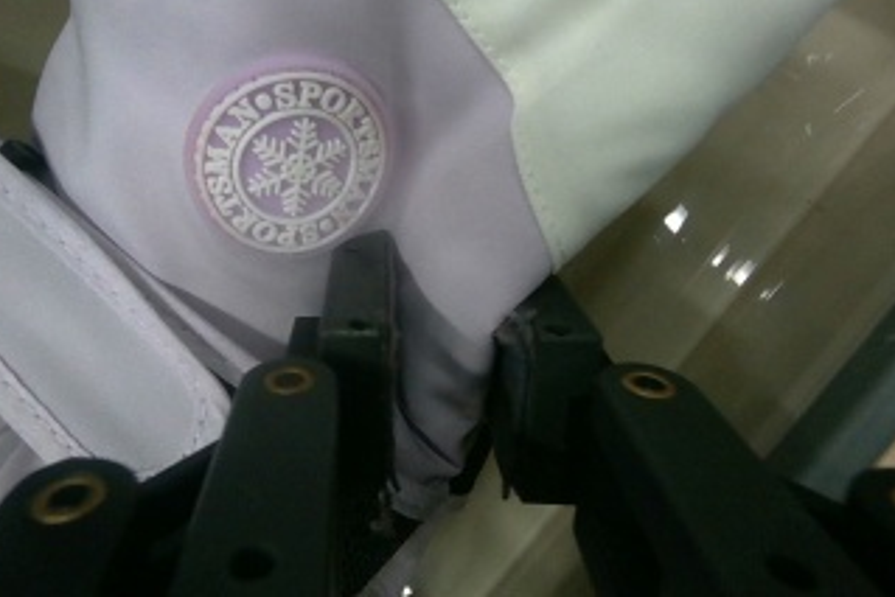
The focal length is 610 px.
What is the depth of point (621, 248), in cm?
15.8
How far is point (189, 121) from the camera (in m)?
0.08
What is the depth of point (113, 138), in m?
0.08
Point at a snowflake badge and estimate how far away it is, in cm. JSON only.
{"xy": [295, 175], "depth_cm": 8.5}
